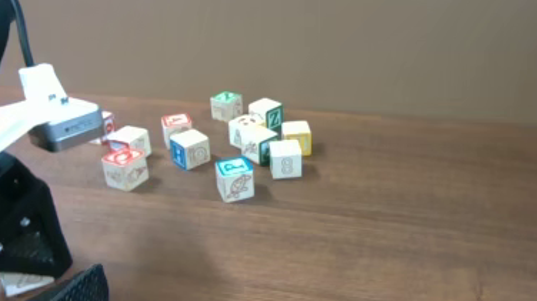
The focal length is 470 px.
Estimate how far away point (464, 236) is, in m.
0.402
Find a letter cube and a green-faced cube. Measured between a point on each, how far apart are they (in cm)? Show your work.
Letter cube: at (190, 153), depth ≈ 48.2 cm
Green-faced cube: at (267, 109), depth ≈ 55.4 cm
Gap across the image ≈ 8.5 cm
Depth gap = 55.4 − 48.2 = 7.2 cm
Straight-line distance = √(gap across the image² + depth gap²) = √(8.5² + 7.2²) = 11.1 cm
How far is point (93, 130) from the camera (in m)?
0.332
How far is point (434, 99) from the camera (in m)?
0.624
